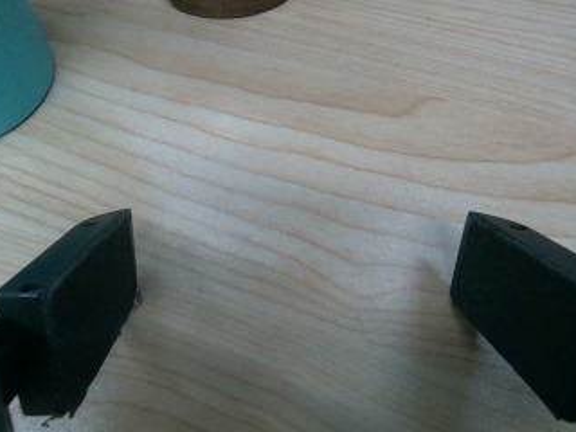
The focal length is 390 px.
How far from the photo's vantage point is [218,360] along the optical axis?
0.304ft

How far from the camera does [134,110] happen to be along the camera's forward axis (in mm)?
125

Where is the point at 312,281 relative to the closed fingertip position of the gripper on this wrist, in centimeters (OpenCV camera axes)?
(0.7, 0.9, -0.9)

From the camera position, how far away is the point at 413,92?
0.14m

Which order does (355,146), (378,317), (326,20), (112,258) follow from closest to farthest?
(112,258)
(378,317)
(355,146)
(326,20)

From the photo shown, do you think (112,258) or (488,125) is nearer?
(112,258)

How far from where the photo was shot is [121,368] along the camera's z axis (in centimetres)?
9.0

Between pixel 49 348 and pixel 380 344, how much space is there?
0.07 metres

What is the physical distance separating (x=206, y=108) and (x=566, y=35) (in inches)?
5.36

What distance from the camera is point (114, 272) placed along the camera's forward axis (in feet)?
0.25

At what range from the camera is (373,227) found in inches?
4.40

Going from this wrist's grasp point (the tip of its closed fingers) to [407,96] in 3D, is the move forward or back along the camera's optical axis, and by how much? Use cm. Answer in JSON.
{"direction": "forward", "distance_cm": 2.2}

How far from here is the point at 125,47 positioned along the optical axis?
0.14 metres

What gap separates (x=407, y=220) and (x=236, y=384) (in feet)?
0.21

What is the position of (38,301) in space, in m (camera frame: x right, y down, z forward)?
(-0.037, 0.013, 0.055)

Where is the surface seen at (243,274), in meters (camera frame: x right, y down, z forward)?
(-0.012, 0.016, 0.103)

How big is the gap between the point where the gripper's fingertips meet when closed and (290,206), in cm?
1.1

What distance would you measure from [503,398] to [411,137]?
7.5 cm

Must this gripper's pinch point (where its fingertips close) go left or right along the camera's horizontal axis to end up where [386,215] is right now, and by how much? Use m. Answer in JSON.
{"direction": "right", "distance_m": 0.028}

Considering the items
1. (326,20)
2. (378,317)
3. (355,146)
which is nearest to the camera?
(378,317)

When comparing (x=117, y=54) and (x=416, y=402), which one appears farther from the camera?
(x=117, y=54)

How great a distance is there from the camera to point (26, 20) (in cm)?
11.0

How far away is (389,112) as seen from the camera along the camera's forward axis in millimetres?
131

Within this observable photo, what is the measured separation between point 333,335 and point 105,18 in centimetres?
14.2

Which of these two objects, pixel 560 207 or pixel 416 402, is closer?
pixel 416 402

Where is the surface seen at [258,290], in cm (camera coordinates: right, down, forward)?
(-0.8, 1.9, 10.1)
